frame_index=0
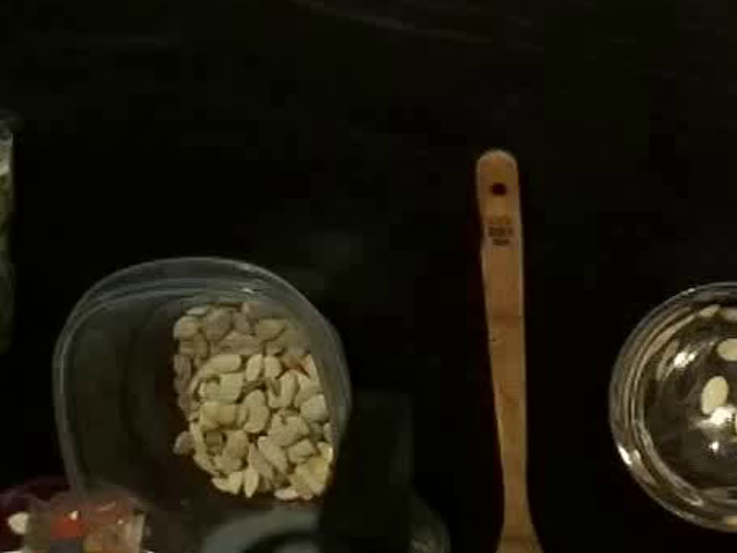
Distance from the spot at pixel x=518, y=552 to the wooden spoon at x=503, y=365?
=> 10.8 cm.
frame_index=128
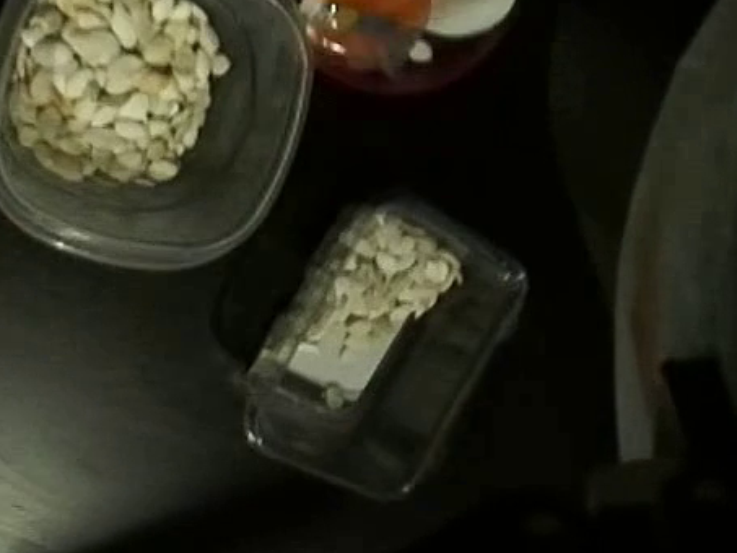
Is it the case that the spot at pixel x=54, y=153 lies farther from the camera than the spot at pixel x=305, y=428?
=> No.
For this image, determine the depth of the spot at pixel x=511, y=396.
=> 88.9 cm.
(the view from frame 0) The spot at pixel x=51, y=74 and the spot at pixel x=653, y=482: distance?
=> 40.5 cm.
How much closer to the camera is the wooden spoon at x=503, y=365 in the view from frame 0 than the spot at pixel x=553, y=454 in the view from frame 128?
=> 27.8 cm.
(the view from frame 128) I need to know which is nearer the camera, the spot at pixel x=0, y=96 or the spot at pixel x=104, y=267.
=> The spot at pixel x=0, y=96.
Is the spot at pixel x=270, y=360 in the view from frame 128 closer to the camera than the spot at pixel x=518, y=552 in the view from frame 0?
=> No.
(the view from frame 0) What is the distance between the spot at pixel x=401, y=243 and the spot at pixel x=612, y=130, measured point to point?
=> 13.1 cm.
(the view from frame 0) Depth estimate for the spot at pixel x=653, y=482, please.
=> 59.6 cm.
